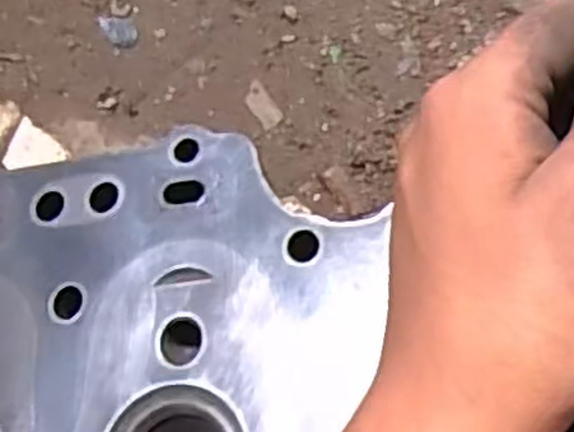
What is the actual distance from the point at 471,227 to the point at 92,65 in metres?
0.292

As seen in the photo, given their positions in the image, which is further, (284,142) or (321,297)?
(284,142)

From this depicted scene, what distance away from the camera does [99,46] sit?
0.430 meters

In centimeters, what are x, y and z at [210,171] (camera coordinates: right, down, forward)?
(-2.8, -1.7, 30.8)

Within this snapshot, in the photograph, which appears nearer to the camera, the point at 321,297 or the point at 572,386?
the point at 572,386

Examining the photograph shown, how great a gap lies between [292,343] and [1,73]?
0.251m

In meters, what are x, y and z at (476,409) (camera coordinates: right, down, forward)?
(0.042, 0.042, 0.184)

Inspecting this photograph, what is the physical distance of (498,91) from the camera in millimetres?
204

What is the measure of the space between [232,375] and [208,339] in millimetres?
15

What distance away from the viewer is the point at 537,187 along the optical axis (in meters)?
0.187

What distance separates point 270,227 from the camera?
293 millimetres

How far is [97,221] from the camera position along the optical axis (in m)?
0.315

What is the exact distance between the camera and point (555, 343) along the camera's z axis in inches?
7.10

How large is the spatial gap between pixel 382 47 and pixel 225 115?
85 millimetres

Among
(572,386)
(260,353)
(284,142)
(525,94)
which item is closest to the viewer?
(572,386)

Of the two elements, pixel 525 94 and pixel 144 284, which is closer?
pixel 525 94

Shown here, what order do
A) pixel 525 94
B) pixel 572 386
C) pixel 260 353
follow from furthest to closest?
pixel 260 353, pixel 525 94, pixel 572 386

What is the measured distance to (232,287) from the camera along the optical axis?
0.287m

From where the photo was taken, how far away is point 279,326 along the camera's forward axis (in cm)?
27.8

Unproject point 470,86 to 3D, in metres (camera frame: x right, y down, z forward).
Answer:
(0.047, -0.033, 0.207)

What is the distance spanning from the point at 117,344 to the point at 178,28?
189 millimetres

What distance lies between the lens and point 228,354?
280 mm

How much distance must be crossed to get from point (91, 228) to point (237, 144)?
0.204 ft
